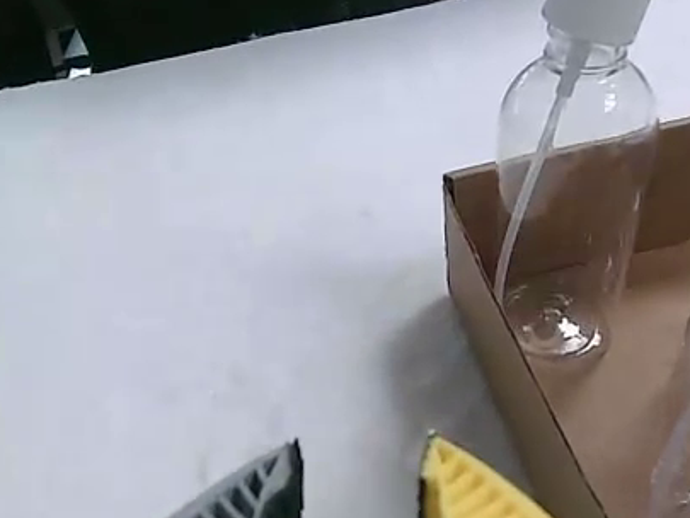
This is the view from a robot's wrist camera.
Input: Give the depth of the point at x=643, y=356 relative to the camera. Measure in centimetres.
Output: 25.6
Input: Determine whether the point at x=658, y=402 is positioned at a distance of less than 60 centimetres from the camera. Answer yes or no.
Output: yes
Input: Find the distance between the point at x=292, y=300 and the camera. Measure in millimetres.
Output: 273
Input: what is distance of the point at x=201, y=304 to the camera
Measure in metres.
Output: 0.274
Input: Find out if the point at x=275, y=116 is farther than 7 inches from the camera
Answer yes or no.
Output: yes
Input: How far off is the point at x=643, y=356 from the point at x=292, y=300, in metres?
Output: 0.120
